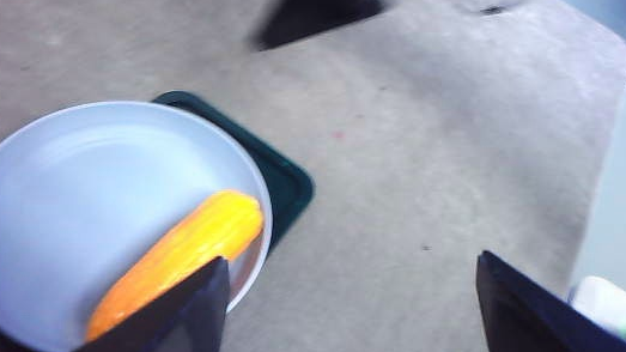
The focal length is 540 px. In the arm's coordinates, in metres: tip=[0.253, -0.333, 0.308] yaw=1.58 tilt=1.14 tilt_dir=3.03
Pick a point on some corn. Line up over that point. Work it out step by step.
Corn: at (178, 259)
Where the gripper would land: below the picture
Gap right in the picture: about -0.065 m
Gap up in the picture: about 0.130 m
Picture right, in the arm's axes = (cos(yaw), sin(yaw)) = (cos(1.58), sin(1.58)) = (-0.009, 1.000)
Picture up, in the arm's axes = (-sin(yaw), cos(yaw)) = (-1.000, -0.009)
Move = gap right * picture right + gap up * picture up = -0.065 * (-0.009, 1.000) + 0.130 * (-1.000, -0.009) = (-0.129, -0.066) m
Goal = tip + move = (0.253, -0.333) + (-0.129, -0.066) = (0.124, -0.399) m
Length of the move = sqrt((-0.129)^2 + (-0.066)^2) = 0.145 m
Lined up before the move (within 0.02 m)? 0.145 >= 0.02, so no
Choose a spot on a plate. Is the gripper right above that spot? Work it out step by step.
Plate: at (84, 199)
Where the gripper would land: below the picture
Gap right in the picture: about -0.146 m
Gap up in the picture: about 0.189 m
Picture right, in the arm's axes = (cos(yaw), sin(yaw)) = (cos(1.58), sin(1.58)) = (-0.009, 1.000)
Picture up, in the arm's axes = (-sin(yaw), cos(yaw)) = (-1.000, -0.009)
Move = gap right * picture right + gap up * picture up = -0.146 * (-0.009, 1.000) + 0.189 * (-1.000, -0.009) = (-0.188, -0.148) m
Goal = tip + move = (0.253, -0.333) + (-0.188, -0.148) = (0.065, -0.481) m
Length of the move = sqrt((-0.188)^2 + (-0.148)^2) = 0.239 m
Lined up (within 0.02 m)? 0.239 >= 0.02, so no
